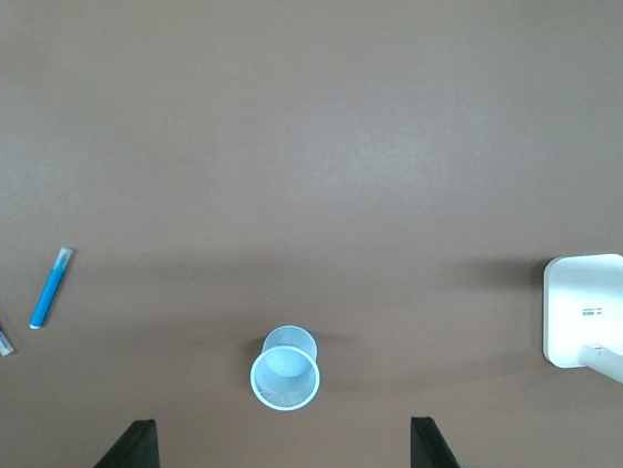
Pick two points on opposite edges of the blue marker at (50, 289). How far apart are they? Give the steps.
Actual size ≈ 13.1 cm
Edges: (34, 328), (68, 247)
Size in pixels = √((68 − 34)² + (328 − 247)²) = 88 px
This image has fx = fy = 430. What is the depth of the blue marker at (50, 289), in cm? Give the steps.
Distance from the camera = focal length × actual size / size in pixels = 430 × 13.1 / 88 = 64.0 cm
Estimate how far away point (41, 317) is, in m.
0.632
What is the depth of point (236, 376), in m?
0.658
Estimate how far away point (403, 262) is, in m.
0.631
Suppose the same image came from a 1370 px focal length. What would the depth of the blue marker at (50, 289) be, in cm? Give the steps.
Distance from the camera = focal length × actual size / size in pixels = 1370 × 13.1 / 88 = 203.9 cm
